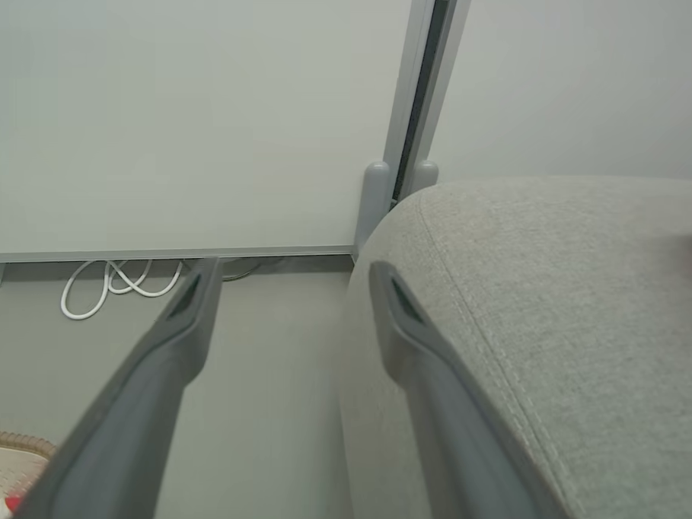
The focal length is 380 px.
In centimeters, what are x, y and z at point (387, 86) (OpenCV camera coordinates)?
(5.5, -23.5, 50.7)

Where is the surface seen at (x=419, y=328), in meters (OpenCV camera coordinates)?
(0.015, 0.014, 0.081)

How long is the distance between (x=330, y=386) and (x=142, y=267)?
41.5 cm

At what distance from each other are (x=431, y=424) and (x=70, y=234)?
66.1 centimetres

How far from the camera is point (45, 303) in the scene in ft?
1.871

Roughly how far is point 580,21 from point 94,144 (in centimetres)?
66.8

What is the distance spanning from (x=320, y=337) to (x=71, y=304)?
1.397ft

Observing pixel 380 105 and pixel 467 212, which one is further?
pixel 380 105

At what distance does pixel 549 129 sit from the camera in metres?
0.596

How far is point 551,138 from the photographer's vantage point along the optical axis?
0.608m

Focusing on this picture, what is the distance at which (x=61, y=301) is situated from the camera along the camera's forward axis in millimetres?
573

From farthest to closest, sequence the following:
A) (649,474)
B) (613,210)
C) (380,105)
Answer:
(380,105) → (613,210) → (649,474)

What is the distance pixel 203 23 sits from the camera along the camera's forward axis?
0.412m

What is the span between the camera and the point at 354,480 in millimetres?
303

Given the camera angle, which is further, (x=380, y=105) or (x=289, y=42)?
(x=380, y=105)

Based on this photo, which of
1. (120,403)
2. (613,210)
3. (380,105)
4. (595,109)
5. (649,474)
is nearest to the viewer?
(120,403)

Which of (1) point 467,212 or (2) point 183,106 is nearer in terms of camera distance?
(1) point 467,212

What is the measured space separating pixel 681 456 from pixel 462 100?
0.504m

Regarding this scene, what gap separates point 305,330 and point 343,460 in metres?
0.209

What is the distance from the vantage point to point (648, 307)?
19.0 centimetres

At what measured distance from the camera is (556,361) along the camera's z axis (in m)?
0.174

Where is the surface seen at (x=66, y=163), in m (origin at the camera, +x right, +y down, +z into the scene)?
(-0.395, -0.136, 0.474)

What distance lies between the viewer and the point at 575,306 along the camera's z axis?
19.5 centimetres
